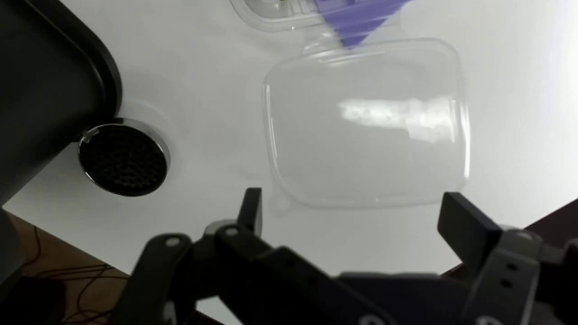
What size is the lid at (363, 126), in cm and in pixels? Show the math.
Real size ~ 23.2 cm
Edges: (268, 137), (467, 115)
Size in the image = sqrt((467 - 268)**2 + (137 - 115)**2) = 200 px
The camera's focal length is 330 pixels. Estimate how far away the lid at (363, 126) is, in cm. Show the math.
Distance from the camera = focal length * real size / size in the image = 330 * 23.2 / 200 = 38.3 cm
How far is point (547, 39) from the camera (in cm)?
34.1
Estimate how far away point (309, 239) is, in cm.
47.0
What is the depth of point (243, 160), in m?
0.401
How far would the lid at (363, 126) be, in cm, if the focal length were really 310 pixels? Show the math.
Distance from the camera = focal length * real size / size in the image = 310 * 23.2 / 200 = 36.0 cm
